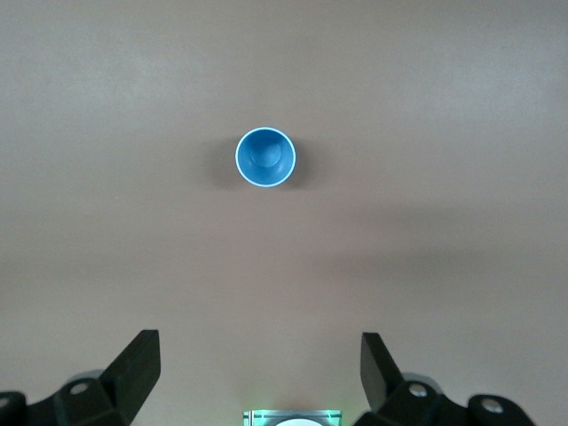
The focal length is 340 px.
tell me up or down in the wrist image to point at the light-blue cup
Tell me briefly. Answer: In the picture, up.
How far forward until the jaws are level with the light-blue cup? Tell me briefly. Answer: 40.6 centimeters forward.
